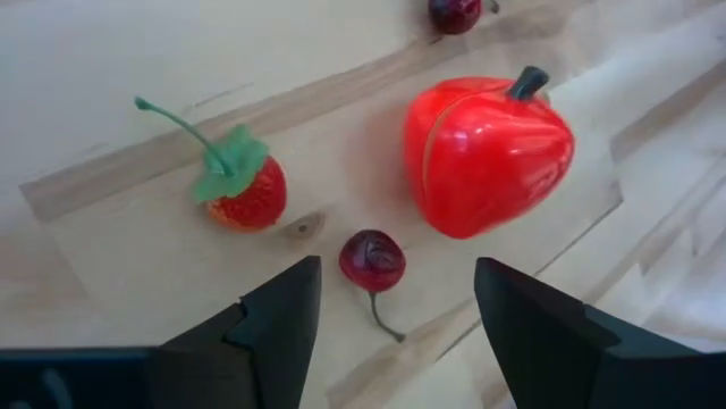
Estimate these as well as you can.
Suppose something hits the big red glossy fruit at (486, 153) on the side opposite the strawberry at (245, 186). Does the big red glossy fruit at (486, 153) move right or left in the image?
left
Numbering them 1 and 2 from the right in this photo, which gets number 1, the strawberry at (245, 186) or the big red glossy fruit at (486, 153)?
the big red glossy fruit
